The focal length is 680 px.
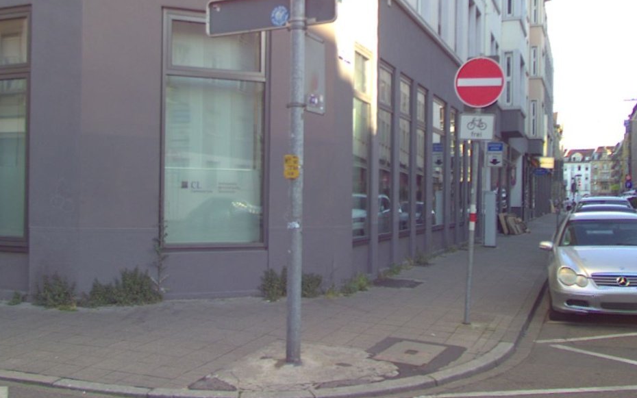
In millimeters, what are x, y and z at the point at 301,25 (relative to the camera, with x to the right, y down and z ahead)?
(-160, -1533, 6159)

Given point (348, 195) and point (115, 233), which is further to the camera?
point (348, 195)

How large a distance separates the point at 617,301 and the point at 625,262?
574 mm

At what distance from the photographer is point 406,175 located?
564 inches

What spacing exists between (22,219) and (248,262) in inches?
119

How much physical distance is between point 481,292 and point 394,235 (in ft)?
7.91

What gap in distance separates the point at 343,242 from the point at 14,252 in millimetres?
4585

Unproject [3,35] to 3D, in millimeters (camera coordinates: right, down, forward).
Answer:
(-4506, -2268, 9531)

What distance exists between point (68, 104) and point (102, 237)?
1701 millimetres

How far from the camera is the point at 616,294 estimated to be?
8525 mm

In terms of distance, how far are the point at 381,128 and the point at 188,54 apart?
13.2 feet

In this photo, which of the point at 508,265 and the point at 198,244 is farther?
the point at 508,265

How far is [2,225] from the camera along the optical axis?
9.34 meters

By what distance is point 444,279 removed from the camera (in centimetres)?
1255

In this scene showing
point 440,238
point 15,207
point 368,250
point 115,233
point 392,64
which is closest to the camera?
point 115,233

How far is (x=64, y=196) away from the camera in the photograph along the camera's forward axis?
8.51m

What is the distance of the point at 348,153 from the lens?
10.4 meters

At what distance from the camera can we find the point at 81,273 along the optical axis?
335 inches

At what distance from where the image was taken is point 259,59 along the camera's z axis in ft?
32.5

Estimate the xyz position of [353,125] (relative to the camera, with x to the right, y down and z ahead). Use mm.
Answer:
(531, -1121, 10631)

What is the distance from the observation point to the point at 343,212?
10264 millimetres

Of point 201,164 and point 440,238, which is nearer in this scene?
point 201,164

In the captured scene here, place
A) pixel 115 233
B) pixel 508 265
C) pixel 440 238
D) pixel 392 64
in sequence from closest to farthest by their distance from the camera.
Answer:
1. pixel 115 233
2. pixel 392 64
3. pixel 508 265
4. pixel 440 238
